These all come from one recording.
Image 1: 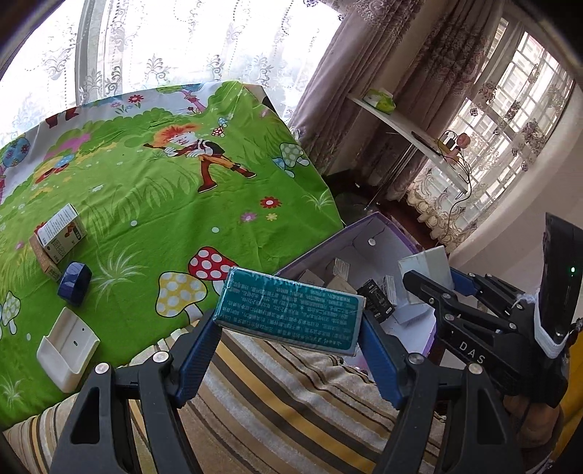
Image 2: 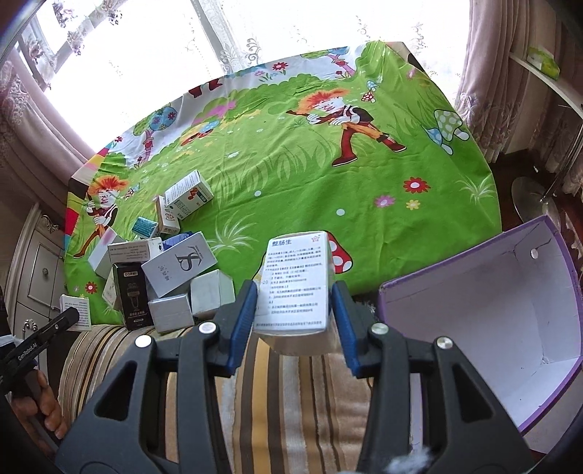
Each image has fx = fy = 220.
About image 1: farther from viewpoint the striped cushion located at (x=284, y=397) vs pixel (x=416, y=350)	pixel (x=416, y=350)
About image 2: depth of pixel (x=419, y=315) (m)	0.23
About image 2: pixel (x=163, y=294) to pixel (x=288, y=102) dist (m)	0.44
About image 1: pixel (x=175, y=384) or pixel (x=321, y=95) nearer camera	pixel (x=175, y=384)
